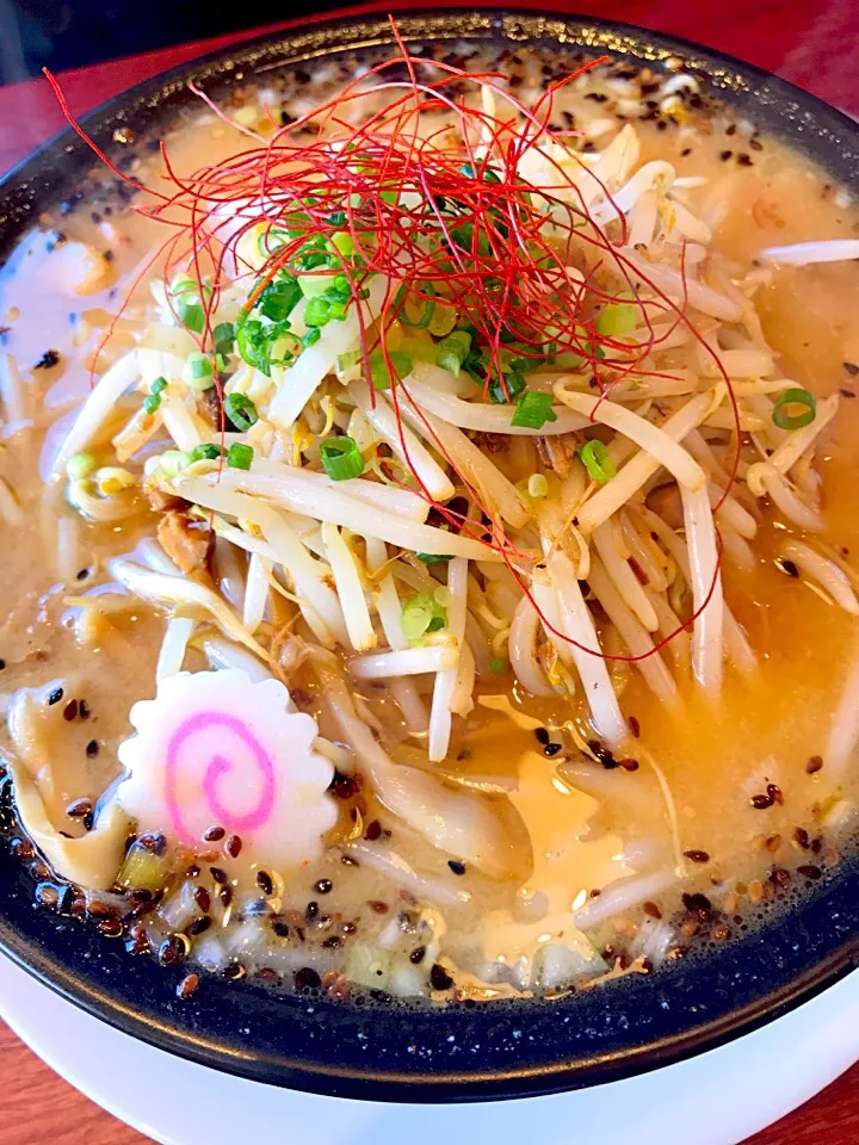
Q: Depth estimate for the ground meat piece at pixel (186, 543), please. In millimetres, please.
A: 284 millimetres
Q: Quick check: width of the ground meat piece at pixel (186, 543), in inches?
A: 0.4 inches
